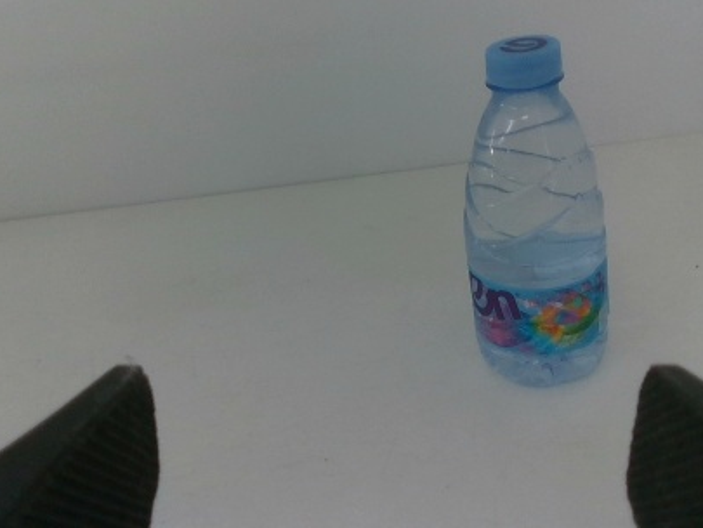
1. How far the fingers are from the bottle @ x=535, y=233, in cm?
22.8 cm.
